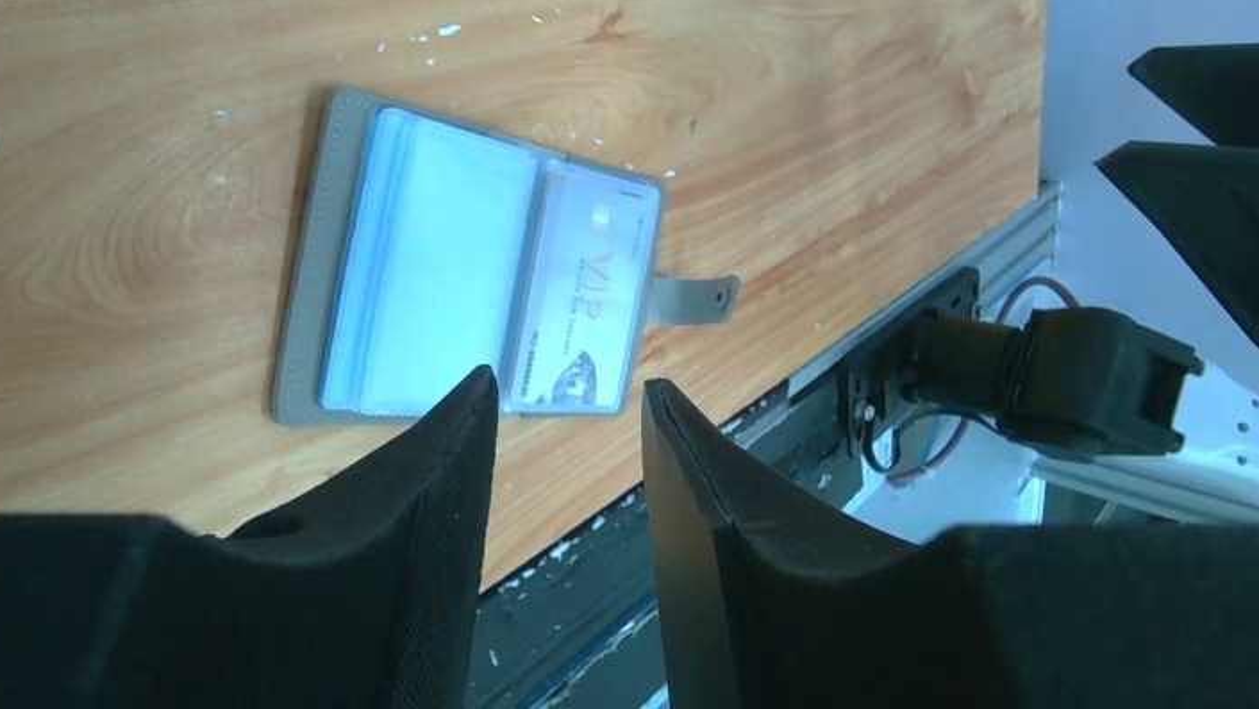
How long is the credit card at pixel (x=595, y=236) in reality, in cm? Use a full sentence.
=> The longest side of the credit card at pixel (x=595, y=236) is approximately 9.4 centimeters.
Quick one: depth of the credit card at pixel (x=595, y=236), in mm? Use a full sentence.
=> Along the camera's viewing axis, the credit card at pixel (x=595, y=236) is 302 millimeters out.
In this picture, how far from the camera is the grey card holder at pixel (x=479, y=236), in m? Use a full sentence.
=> The grey card holder at pixel (x=479, y=236) has a depth from the camera of 0.263 meters.
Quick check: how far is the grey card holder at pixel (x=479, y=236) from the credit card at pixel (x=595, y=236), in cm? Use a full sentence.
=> The segment joining the grey card holder at pixel (x=479, y=236) and the credit card at pixel (x=595, y=236) has a length of 5.6 centimeters.
